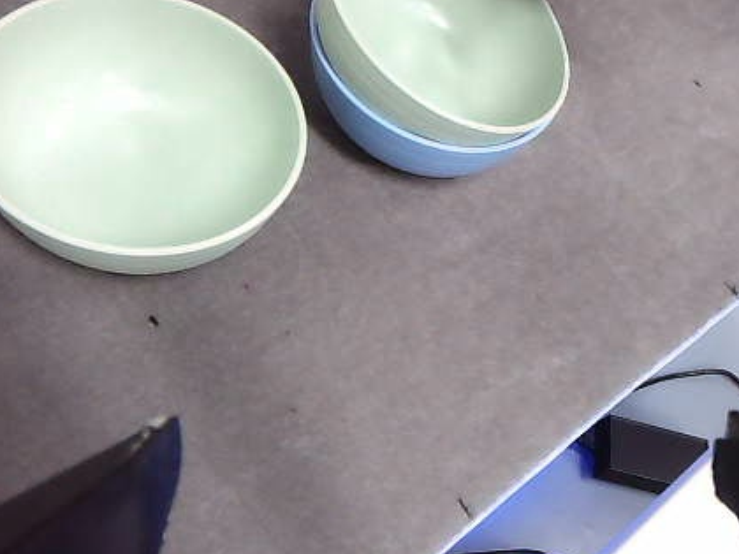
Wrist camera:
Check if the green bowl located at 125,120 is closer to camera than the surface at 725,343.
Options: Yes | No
Yes
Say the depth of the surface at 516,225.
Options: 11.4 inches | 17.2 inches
17.2 inches
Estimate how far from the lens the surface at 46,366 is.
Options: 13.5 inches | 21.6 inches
13.5 inches
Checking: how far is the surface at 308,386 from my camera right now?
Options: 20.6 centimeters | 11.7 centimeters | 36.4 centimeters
36.4 centimeters
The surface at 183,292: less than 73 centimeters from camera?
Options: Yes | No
Yes
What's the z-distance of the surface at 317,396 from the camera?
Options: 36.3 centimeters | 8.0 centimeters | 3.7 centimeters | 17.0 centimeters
36.3 centimeters
